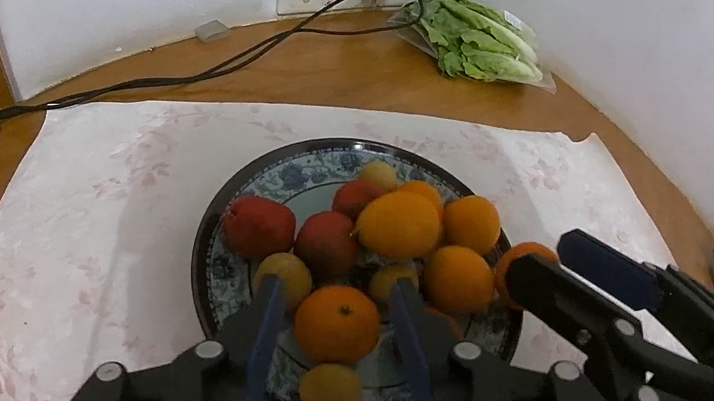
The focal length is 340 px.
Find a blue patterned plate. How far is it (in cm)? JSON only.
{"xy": [303, 175], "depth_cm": 20.6}
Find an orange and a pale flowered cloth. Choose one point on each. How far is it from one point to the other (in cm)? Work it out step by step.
Orange: at (337, 323), depth ≈ 12.6 cm
Pale flowered cloth: at (80, 273), depth ≈ 14.4 cm
Difference across the image ≈ 13.8 cm
Depth difference = 14.4 - 12.6 = 1.8 cm
Distance = √(difference across the image² + depth difference²) = √(13.8² + 1.8²) = 13.9 cm
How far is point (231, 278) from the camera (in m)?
0.156
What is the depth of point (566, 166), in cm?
28.6
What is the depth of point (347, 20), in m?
0.429
